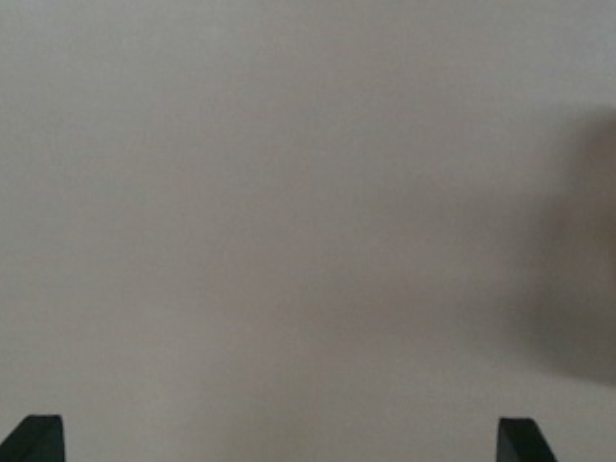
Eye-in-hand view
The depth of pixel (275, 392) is 70.1 centimeters.
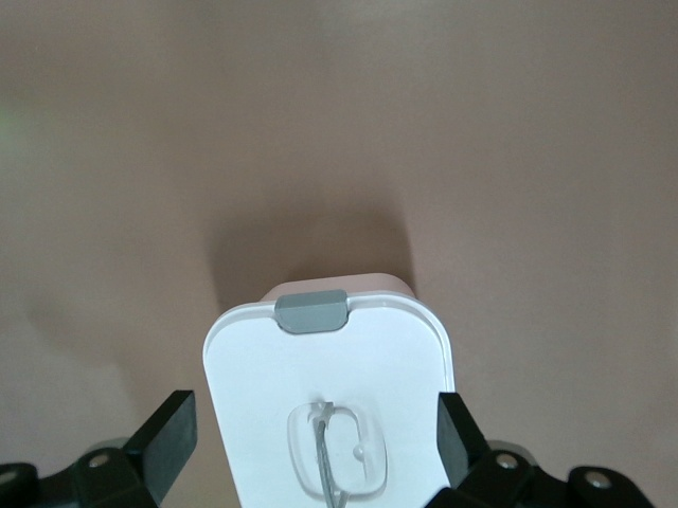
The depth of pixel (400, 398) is 38.6 centimeters.
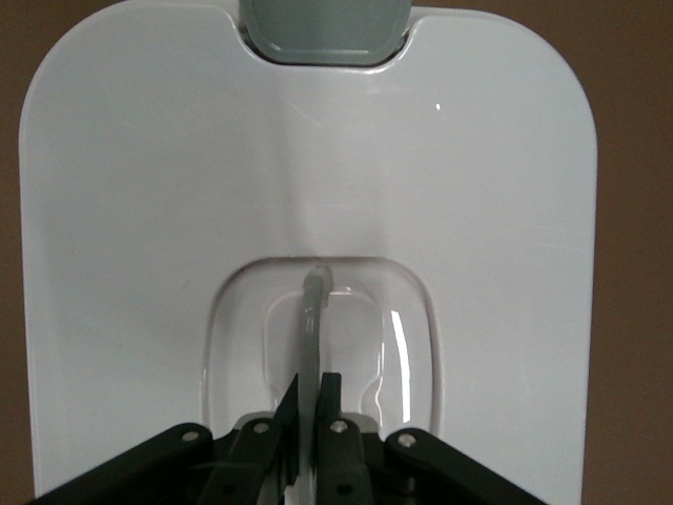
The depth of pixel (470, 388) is 17.4 centimeters.
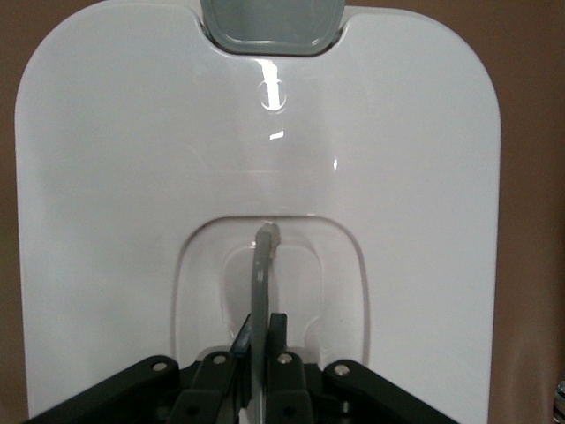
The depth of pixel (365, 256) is 16.3 centimeters.
